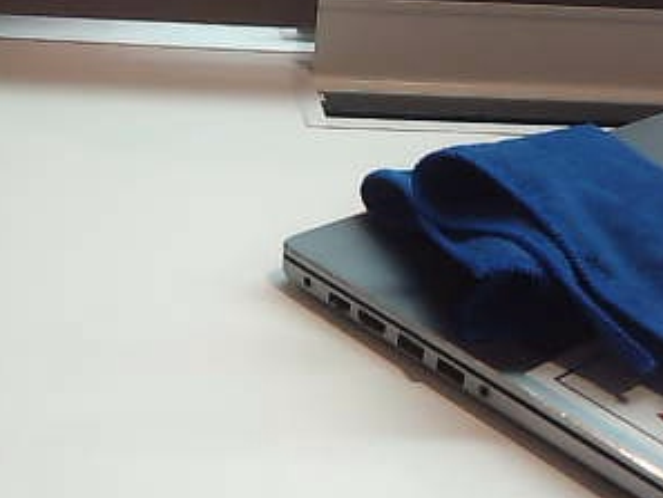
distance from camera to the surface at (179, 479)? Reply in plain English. Approximately 33.9cm.
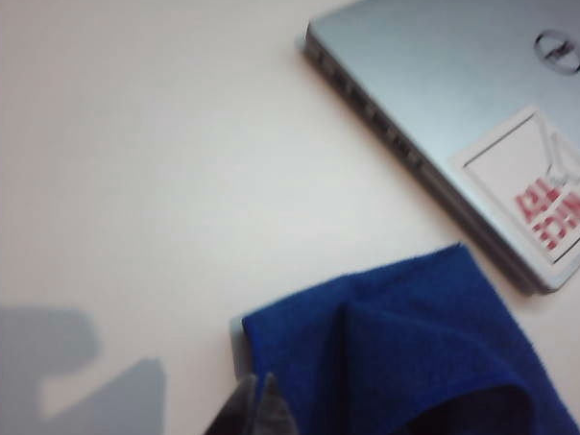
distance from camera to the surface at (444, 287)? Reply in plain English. Approximately 22.9cm.
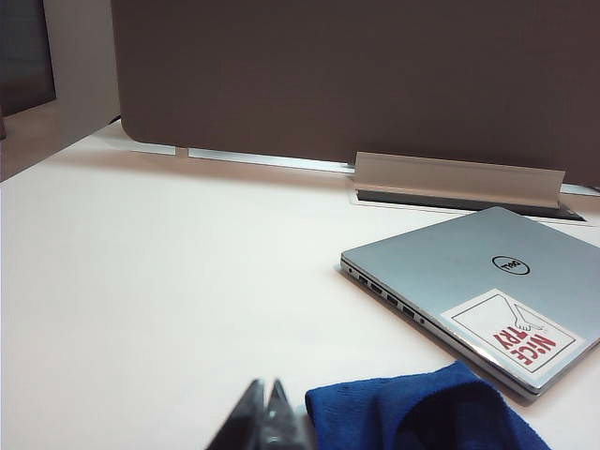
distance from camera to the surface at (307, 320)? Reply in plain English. Approximately 39.0cm.
